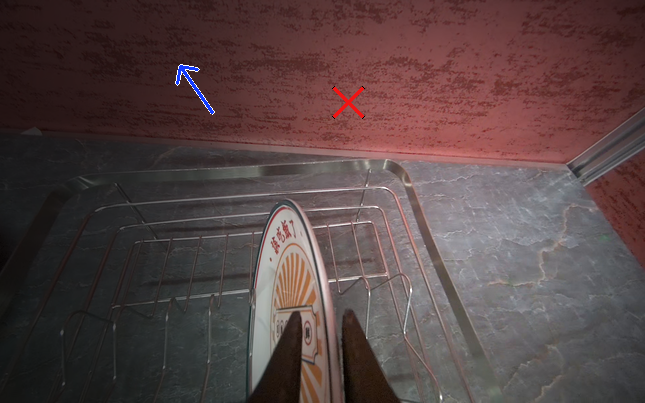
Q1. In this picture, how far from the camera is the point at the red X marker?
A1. It's roughly 33.2 centimetres from the lens.

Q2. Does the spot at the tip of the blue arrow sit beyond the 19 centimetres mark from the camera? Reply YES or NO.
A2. YES.

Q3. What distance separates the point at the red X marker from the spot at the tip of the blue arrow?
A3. approx 23.0 centimetres

